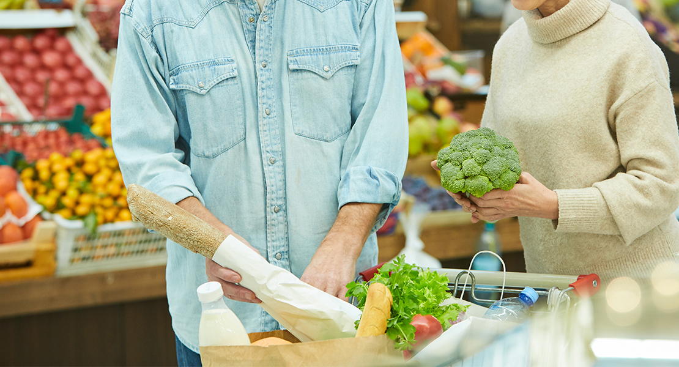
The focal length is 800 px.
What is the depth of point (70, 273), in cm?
267.7
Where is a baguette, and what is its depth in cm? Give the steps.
Position in the image: (375, 311)
Opposite edges: (368, 336), (383, 284)
Apparent span = sqrt((383 - 368)**2 + (336 - 284)**2) = 54 px
Real span ~ 8.7 cm
Depth = focal length * real span / apparent span = 800 * 8.7 / 54 = 128.9 cm
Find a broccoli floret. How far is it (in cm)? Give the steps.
Position in the image: (479, 163)
Opposite edges: (438, 166), (518, 159)
Apparent span = sqrt((518 - 438)**2 + (166 - 159)**2) = 80 px
Real span ~ 16.5 cm
Depth = focal length * real span / apparent span = 800 * 16.5 / 80 = 165.0 cm
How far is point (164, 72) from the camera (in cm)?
168.2
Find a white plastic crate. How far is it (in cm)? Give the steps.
Position in the image: (106, 248)
Opposite edges: (57, 246), (164, 248)
Apparent span = sqrt((164 - 57)**2 + (248 - 246)**2) = 107 px
Real span ~ 36.4 cm
Depth = focal length * real span / apparent span = 800 * 36.4 / 107 = 272.1 cm
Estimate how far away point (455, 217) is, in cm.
306.7
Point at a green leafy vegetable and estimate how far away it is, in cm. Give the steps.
Position in the image: (410, 298)
Opposite edges: (349, 284), (466, 309)
Apparent span = sqrt((466 - 349)**2 + (309 - 284)**2) = 120 px
Real span ~ 20.5 cm
Depth = focal length * real span / apparent span = 800 * 20.5 / 120 = 136.7 cm
